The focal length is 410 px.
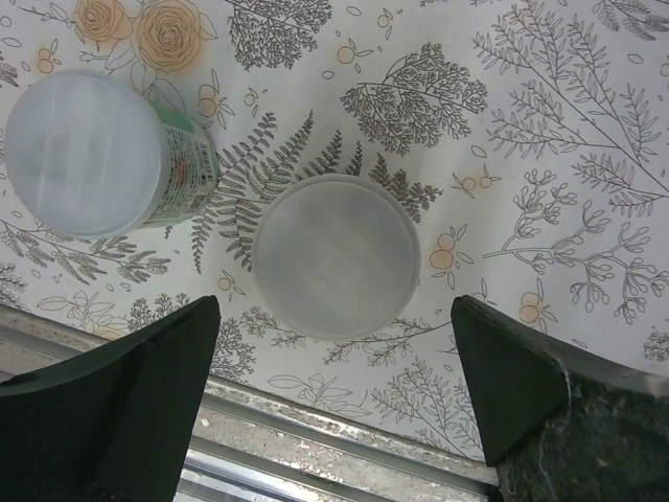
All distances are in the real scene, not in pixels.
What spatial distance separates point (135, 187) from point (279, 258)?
0.067 metres

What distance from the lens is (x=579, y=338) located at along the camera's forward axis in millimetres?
227

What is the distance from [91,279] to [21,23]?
14.9cm

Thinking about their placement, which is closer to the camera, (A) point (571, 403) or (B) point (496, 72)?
(A) point (571, 403)

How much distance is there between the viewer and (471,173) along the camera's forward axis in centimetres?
22.1

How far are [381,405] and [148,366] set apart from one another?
172 millimetres

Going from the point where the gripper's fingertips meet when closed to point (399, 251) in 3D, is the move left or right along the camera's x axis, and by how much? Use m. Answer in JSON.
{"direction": "right", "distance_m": 0.024}

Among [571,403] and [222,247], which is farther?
[222,247]

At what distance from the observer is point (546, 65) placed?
21.1cm

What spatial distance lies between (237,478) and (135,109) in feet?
0.720

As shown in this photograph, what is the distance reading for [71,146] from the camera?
0.165 metres

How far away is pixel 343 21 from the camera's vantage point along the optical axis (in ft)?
0.708

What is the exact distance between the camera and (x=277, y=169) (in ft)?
0.750

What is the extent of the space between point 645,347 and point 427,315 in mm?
122

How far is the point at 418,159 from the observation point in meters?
0.222

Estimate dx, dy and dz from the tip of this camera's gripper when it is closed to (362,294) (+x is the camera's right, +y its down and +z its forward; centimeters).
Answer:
(1.0, -0.4, 0.8)

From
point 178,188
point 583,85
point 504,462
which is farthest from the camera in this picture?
point 583,85

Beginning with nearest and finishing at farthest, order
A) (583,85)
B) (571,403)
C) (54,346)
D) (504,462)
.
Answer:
1. (571,403)
2. (504,462)
3. (583,85)
4. (54,346)

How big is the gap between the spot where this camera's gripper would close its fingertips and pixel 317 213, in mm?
35

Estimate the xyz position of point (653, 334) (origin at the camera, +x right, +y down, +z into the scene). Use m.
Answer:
(0.175, 0.043, 0.224)

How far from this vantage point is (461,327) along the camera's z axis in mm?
142

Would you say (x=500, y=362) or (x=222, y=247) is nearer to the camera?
(x=500, y=362)

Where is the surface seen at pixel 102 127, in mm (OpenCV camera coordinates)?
(-94, -51, 162)

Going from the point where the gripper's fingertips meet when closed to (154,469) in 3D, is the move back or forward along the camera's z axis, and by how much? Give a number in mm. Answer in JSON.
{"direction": "back", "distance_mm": 51}

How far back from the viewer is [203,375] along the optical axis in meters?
0.134

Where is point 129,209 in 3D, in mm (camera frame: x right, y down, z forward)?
(-85, -19, 166)

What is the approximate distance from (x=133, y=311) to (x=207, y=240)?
0.213 feet
